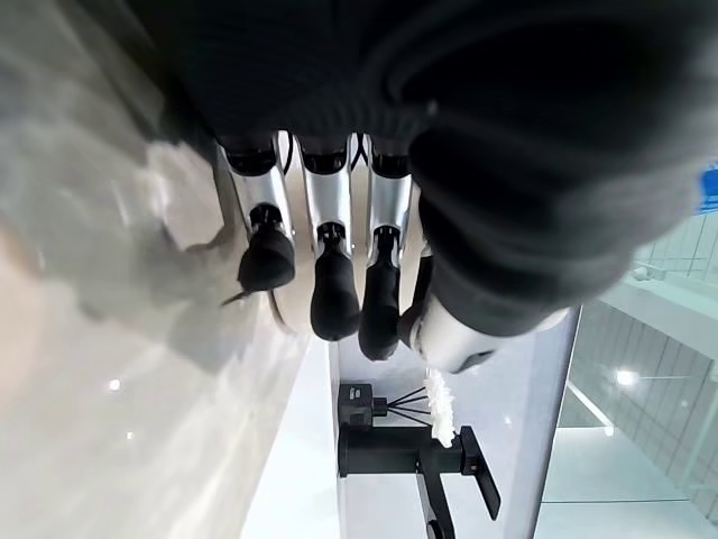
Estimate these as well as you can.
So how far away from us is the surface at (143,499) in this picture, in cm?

8.8

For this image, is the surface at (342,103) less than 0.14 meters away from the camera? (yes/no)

Yes.

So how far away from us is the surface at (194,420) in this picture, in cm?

10.8

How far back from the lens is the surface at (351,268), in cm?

15.1

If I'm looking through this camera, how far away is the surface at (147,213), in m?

0.077

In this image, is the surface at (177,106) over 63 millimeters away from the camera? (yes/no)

Yes.

